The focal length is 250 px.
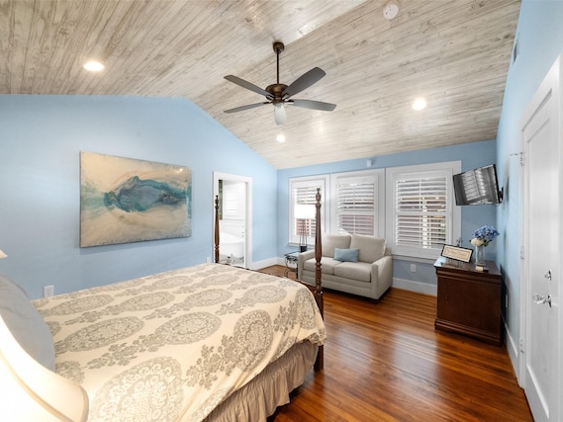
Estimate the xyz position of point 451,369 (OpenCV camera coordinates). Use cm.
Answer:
(150, 140, 218)

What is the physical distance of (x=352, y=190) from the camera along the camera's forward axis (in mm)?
4823

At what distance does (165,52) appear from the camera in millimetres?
2451

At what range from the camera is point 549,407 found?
1377 millimetres

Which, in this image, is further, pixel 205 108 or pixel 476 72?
pixel 205 108

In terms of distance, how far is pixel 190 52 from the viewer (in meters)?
2.54

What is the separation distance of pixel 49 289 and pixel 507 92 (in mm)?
5552

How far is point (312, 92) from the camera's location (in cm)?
327

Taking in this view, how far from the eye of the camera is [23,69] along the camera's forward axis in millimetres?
2144

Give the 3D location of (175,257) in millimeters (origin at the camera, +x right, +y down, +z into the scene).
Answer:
(-1770, 776, 4081)

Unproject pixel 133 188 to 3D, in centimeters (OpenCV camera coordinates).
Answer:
(-215, -33, 354)

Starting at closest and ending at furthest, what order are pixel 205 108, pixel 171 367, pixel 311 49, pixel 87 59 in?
pixel 171 367
pixel 87 59
pixel 311 49
pixel 205 108

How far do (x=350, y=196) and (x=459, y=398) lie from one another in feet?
11.3

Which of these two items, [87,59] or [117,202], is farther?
[117,202]

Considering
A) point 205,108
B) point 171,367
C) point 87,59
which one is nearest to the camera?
point 171,367

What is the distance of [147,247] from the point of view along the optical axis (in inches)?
148

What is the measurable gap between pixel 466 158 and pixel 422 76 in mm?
1677

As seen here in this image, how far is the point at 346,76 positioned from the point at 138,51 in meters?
2.24

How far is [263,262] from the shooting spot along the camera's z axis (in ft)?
18.7

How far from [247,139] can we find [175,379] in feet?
14.7

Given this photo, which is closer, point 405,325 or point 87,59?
point 87,59

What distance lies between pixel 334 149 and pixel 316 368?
3609 millimetres

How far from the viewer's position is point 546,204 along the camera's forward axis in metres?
1.50
